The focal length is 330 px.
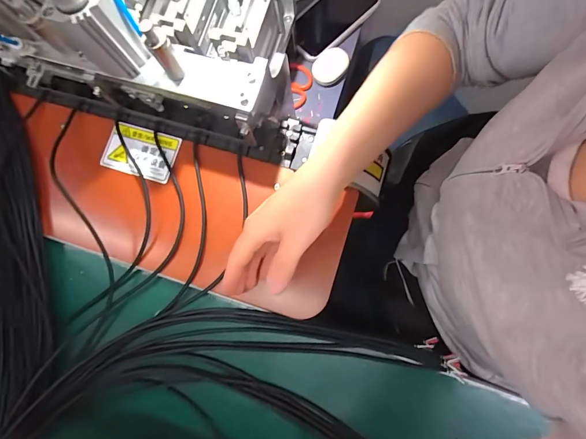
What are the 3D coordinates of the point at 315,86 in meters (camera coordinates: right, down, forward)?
(0.035, -0.206, 0.507)

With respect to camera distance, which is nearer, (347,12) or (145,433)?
(145,433)

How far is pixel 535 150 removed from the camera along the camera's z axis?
0.221 m

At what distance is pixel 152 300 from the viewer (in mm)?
353

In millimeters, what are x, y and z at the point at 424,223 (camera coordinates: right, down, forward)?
(142, 5, 354)

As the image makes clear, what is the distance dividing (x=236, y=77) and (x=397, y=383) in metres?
0.332

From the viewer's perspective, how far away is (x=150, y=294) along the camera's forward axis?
354mm

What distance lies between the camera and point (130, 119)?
1.269 ft

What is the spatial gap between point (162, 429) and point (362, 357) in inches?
8.43

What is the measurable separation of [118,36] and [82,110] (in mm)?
168

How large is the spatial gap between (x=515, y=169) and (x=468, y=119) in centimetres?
25.7

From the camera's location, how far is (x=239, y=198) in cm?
35.8

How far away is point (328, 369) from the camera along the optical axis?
33.2cm

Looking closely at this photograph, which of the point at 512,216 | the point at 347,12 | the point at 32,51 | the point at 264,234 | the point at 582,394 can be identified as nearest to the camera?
the point at 582,394

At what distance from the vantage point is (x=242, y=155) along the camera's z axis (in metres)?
0.365

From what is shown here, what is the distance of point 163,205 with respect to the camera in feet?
1.204

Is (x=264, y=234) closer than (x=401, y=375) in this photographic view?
Yes

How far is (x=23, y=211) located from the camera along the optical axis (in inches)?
14.59

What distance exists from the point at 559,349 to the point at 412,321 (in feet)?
0.757

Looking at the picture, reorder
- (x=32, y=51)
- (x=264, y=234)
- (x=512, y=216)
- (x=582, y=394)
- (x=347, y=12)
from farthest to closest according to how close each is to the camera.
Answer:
(x=347, y=12) > (x=32, y=51) > (x=264, y=234) > (x=512, y=216) > (x=582, y=394)

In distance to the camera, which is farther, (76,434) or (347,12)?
(347,12)

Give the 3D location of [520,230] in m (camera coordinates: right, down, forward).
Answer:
(0.148, 0.007, 0.213)

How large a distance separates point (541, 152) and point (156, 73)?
32.5 cm
